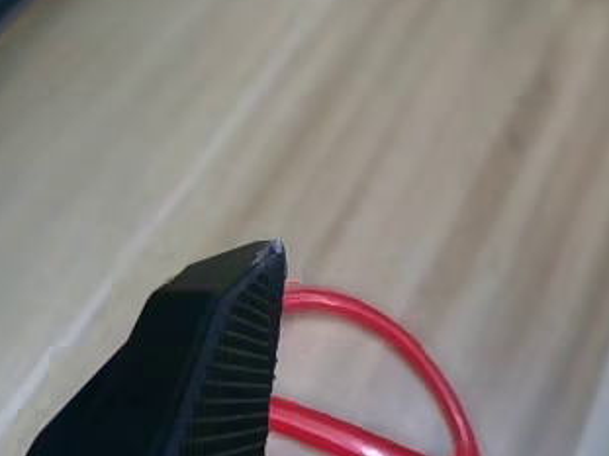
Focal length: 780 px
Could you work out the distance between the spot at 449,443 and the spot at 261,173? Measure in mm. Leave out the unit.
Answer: 99
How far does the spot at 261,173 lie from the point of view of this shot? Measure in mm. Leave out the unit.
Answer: 244
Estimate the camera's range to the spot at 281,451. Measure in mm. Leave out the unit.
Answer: 204
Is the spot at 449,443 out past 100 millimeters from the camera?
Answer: Yes
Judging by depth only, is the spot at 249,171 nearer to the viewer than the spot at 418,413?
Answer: No
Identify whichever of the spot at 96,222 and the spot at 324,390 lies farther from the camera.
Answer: spot at 96,222
